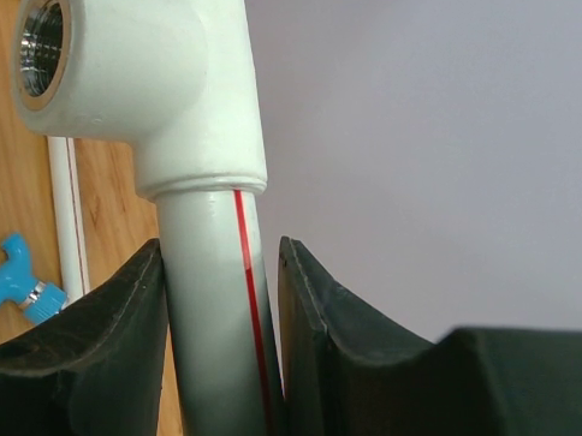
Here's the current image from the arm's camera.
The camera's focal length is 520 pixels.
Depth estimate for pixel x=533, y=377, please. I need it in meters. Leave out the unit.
0.035
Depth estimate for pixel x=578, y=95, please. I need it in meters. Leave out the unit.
0.447
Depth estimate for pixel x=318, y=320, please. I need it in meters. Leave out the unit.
0.091
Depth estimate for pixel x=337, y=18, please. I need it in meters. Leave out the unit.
0.539
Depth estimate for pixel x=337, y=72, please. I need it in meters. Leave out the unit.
0.550
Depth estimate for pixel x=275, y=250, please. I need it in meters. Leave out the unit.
0.626
